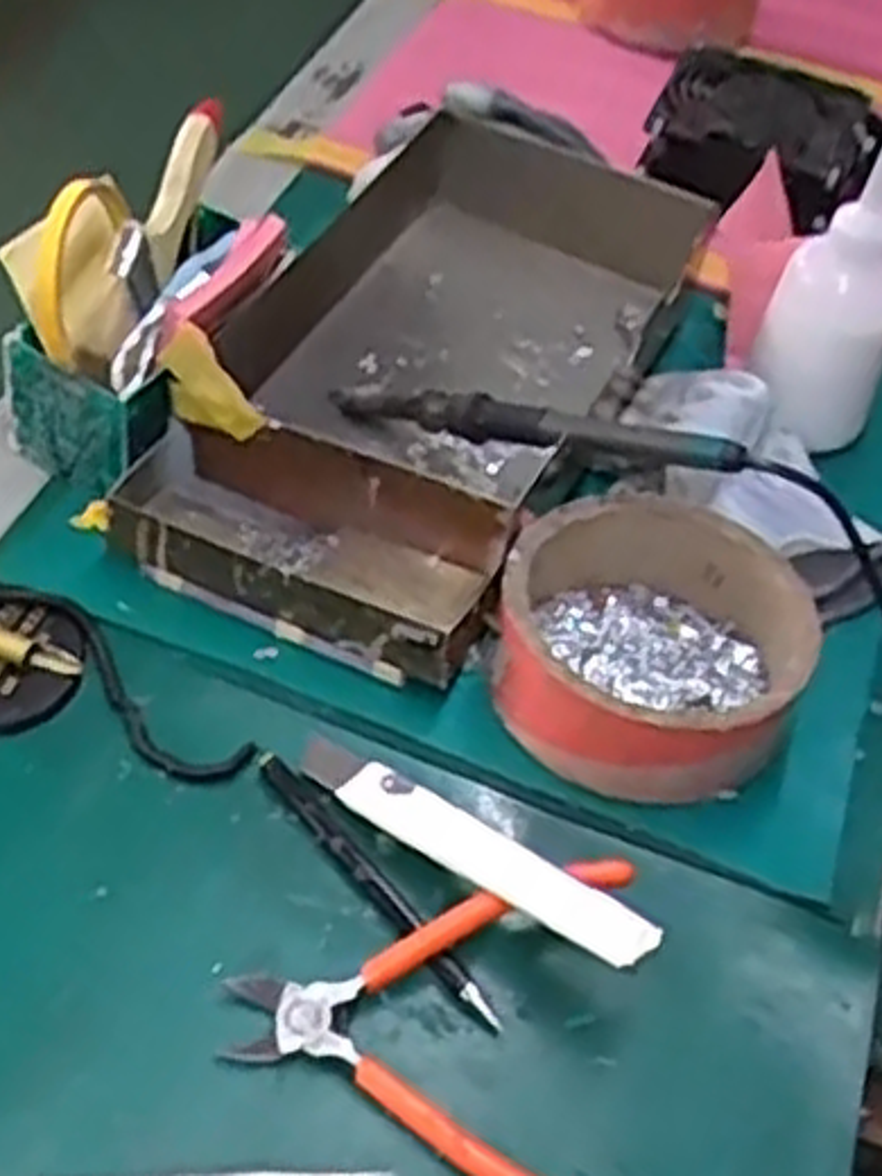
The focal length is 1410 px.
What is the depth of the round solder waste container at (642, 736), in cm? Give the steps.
Edge pixels: (496, 646), (823, 644)
True span across the line of sight ≈ 13.1 cm
Apparent span = √((823 - 496)² + (646 - 644)²) = 327 px
Distance = focal length × true span / apparent span = 1410 × 13.1 / 327 = 56.5 cm
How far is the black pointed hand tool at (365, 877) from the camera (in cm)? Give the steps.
Edge pixels: (264, 754), (499, 1032)
True span across the line of sight ≈ 13.3 cm
Apparent span = √((499 - 264)² + (1032 - 754)²) = 364 px
Distance = focal length × true span / apparent span = 1410 × 13.3 / 364 = 51.5 cm
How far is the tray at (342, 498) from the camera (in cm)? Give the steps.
Edge pixels: (558, 147), (260, 627)
True span across the line of sight ≈ 27.2 cm
Apparent span = √((558 - 260)² + (627 - 147)²) = 565 px
Distance = focal length × true span / apparent span = 1410 × 27.2 / 565 = 67.9 cm
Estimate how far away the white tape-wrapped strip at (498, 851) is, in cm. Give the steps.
Edge pixels: (305, 750), (650, 953)
True span across the line of sight ≈ 14.5 cm
Apparent span = √((650 - 305)² + (953 - 750)²) = 400 px
Distance = focal length × true span / apparent span = 1410 × 14.5 / 400 = 51.1 cm
